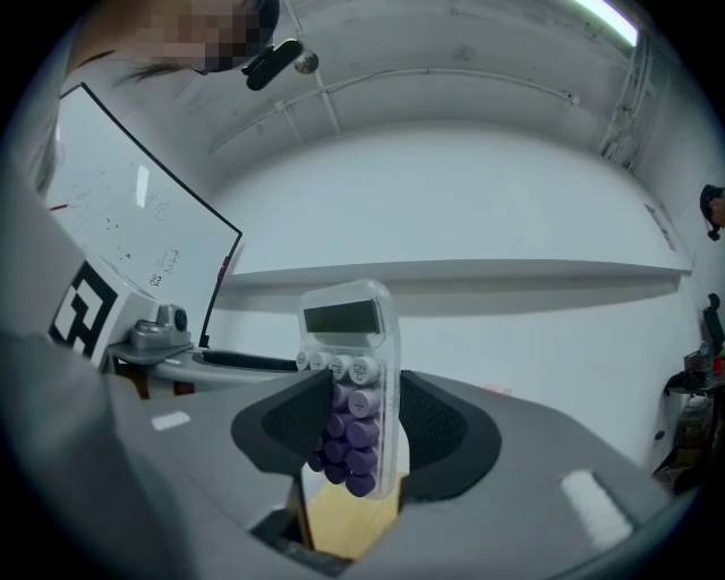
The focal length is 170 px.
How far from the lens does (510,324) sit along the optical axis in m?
0.523

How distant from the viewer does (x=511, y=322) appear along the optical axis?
20.66 inches

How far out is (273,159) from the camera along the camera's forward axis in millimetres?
1410

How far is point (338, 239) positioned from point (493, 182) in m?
0.782

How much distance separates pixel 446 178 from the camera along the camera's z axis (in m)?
0.694

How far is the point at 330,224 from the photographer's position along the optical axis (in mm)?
709

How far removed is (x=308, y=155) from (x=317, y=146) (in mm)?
173

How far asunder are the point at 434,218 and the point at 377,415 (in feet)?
2.190

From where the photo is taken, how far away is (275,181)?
108.6 centimetres

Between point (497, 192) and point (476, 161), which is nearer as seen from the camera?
point (497, 192)

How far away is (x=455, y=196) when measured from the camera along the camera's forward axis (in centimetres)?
63.2

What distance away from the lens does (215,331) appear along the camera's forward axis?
2.676 ft

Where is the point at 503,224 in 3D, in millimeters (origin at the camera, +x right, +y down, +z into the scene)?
(526, -236, 526)

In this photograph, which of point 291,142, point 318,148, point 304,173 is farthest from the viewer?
point 291,142

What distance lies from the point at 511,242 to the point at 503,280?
0.568ft

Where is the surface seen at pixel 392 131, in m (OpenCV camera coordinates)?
(0.213, -1.226, 1.069)

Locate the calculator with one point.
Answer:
(344, 318)

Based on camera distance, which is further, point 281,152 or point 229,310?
point 281,152
